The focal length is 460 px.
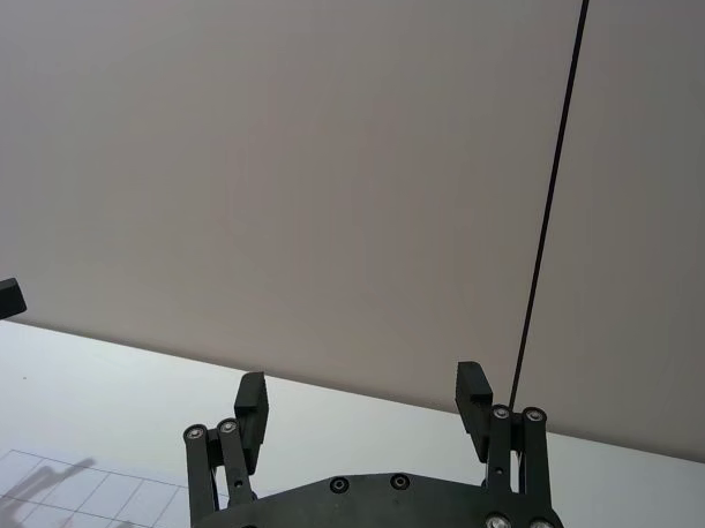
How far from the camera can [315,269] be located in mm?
495

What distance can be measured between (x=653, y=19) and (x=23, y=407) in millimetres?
658

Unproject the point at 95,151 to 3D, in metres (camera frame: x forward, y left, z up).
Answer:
(0.531, 0.304, 0.133)

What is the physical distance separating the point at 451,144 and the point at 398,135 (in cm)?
5.1

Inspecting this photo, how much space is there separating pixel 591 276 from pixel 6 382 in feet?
1.96

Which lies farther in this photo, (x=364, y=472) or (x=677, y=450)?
(x=677, y=450)

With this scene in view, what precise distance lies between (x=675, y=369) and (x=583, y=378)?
0.08 meters

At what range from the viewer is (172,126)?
49.5cm

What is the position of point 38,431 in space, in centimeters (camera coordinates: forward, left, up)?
(41.2, 28.8, -15.4)

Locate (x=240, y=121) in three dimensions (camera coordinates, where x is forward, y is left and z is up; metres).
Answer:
(0.473, 0.117, 0.149)

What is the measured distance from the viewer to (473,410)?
0.489 feet

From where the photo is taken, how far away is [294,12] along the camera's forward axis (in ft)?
1.41

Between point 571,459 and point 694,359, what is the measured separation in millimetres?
147

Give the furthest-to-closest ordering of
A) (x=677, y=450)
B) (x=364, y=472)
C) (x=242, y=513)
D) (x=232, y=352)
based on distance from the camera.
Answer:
(x=232, y=352), (x=677, y=450), (x=364, y=472), (x=242, y=513)

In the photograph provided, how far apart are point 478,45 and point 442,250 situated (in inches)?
7.45

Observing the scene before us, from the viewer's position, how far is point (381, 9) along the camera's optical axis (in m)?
0.41

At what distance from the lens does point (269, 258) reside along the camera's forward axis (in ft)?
1.67

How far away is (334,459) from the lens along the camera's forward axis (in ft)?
1.31

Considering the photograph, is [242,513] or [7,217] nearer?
[242,513]

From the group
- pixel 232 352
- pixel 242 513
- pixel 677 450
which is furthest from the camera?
pixel 232 352

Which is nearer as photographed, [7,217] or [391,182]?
[391,182]

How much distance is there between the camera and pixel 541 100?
39.4 cm

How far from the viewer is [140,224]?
543 mm
